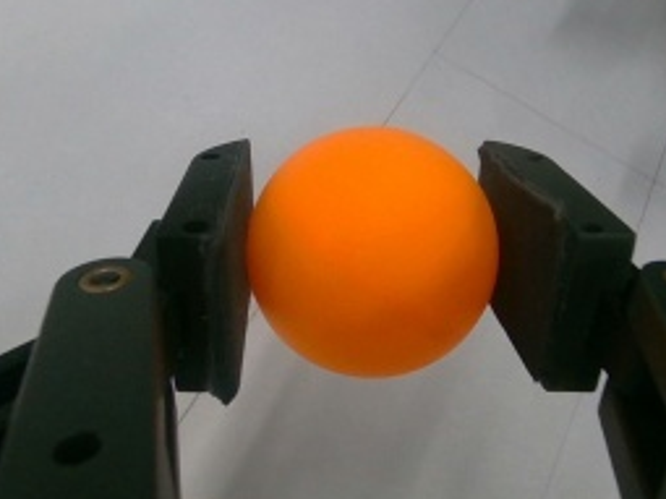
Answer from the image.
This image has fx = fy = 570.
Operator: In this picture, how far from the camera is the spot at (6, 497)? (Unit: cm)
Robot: 4.7 centimeters
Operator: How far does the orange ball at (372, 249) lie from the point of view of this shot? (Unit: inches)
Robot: 2.9 inches
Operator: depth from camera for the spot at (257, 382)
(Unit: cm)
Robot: 15.1 centimeters
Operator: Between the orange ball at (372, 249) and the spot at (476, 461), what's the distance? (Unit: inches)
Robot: 4.1 inches
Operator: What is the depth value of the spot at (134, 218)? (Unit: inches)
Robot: 6.4 inches
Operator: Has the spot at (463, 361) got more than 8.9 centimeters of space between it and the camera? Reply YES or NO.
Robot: YES
